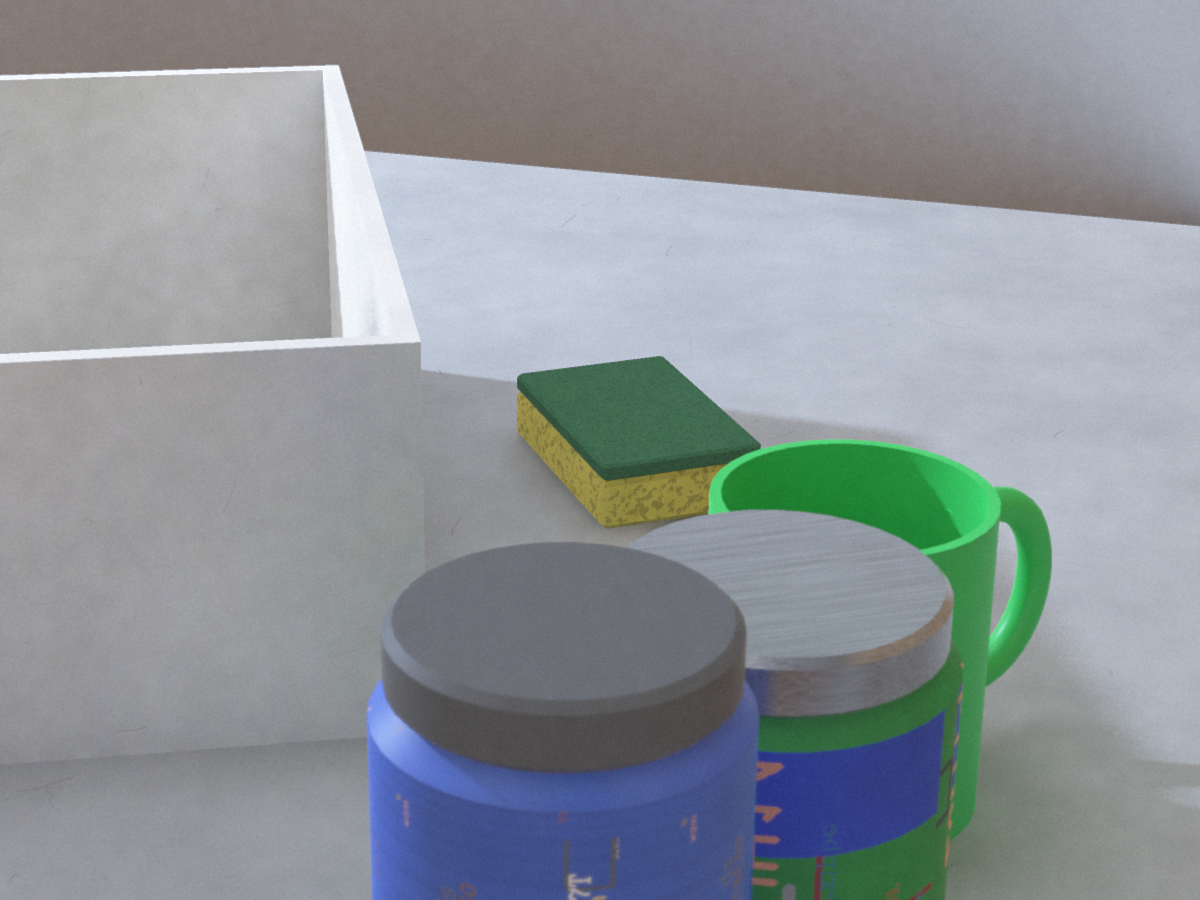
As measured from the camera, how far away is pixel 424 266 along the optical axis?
1076mm

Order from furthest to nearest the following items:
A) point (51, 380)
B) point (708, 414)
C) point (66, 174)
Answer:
point (66, 174) > point (708, 414) > point (51, 380)

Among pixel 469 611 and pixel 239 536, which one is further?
pixel 239 536

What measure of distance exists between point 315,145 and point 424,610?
49.4 centimetres

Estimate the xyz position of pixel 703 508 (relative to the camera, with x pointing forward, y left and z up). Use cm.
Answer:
(83.5, -3.6, -2.0)

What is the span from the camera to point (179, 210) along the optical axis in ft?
3.04

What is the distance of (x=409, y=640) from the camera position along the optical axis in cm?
45.0

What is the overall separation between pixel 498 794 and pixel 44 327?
1.800ft

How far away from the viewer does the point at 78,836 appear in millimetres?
645

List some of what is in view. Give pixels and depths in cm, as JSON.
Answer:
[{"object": "sponge", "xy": [629, 437], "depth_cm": 83.7}]

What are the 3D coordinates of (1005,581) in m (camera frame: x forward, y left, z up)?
(0.793, -0.133, -0.043)

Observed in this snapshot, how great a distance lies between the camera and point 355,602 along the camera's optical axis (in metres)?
0.68

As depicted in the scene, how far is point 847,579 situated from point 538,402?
1.089 feet

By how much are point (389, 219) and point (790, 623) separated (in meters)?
0.64

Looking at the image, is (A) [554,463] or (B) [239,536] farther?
(A) [554,463]

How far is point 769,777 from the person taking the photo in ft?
1.71

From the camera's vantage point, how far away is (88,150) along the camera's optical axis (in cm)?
91.2

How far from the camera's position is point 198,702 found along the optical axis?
68.2 centimetres
